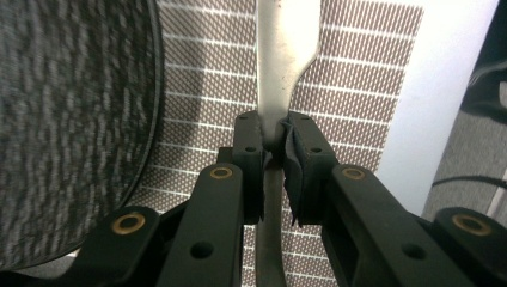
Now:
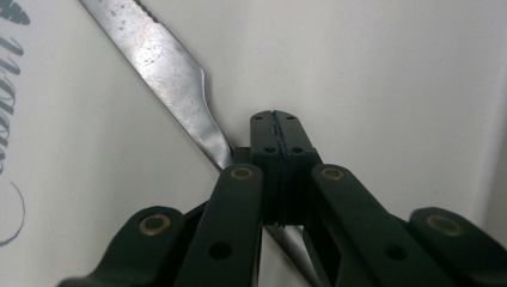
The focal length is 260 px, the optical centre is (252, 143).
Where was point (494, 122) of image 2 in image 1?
out of view
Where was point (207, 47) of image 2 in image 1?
out of view
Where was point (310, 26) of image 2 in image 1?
out of view
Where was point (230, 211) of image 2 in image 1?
on the gripper
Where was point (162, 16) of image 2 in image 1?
out of view
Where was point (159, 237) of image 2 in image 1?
on the gripper
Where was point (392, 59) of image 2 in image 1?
out of view
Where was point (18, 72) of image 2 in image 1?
out of view
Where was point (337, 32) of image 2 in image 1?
out of view
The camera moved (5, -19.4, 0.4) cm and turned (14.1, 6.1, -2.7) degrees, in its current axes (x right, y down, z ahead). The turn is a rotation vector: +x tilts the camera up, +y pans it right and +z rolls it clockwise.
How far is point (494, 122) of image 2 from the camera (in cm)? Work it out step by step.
In image 1: out of view, so can't triangulate
Depth ≈ 11.3 cm
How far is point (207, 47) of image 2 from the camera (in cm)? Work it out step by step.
In image 1: out of view, so can't triangulate
Depth ≈ 10.5 cm
